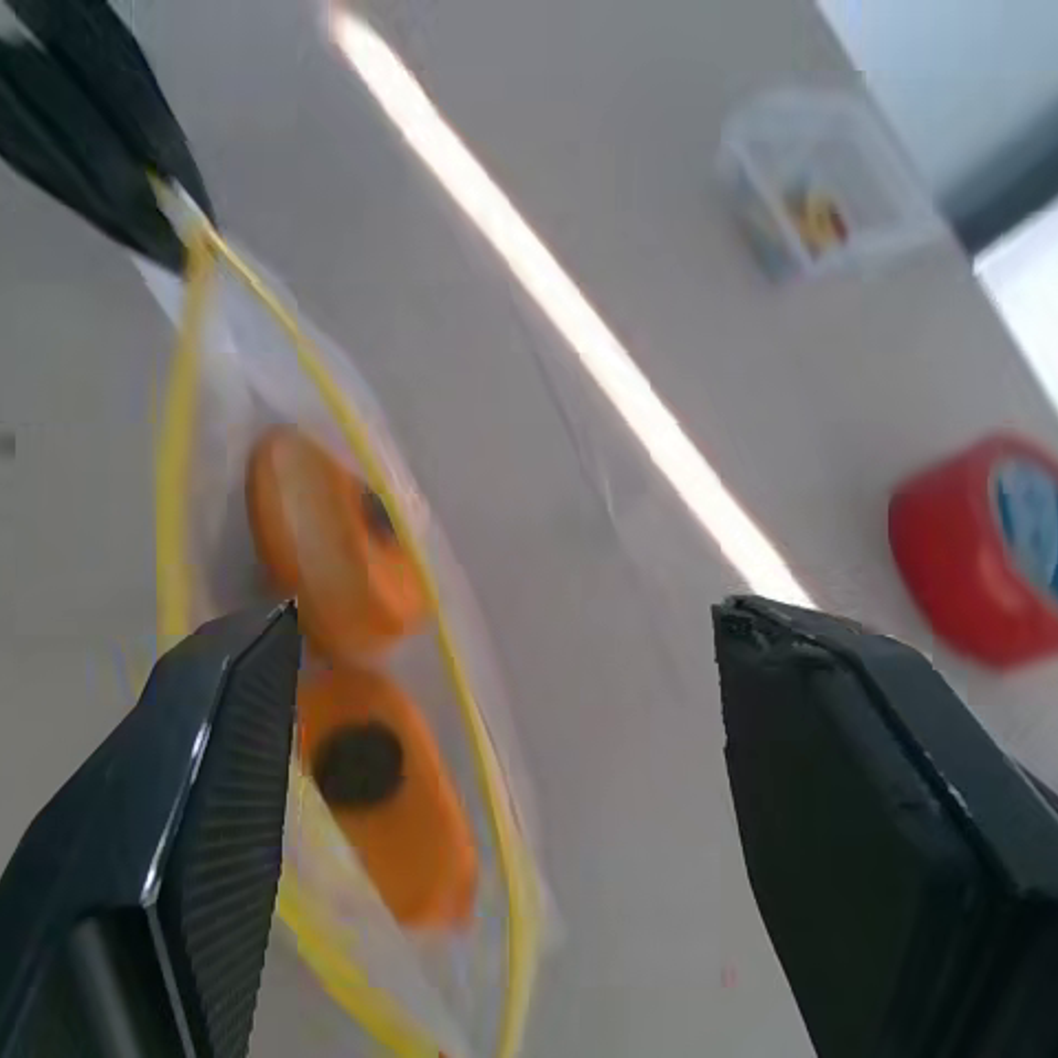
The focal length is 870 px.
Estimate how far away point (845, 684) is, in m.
0.073
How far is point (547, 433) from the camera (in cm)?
35.6
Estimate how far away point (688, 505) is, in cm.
37.7
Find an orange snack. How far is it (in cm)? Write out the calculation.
Pixel: (333, 552)
Edge pixels: (266, 432), (384, 644)
Size in the image = √((384 − 266)² + (644 − 432)²) = 243 px
True size ≈ 7.3 cm
Depth = focal length × true size ÷ size in the image = 870 × 7.3 ÷ 243 = 26.1 cm
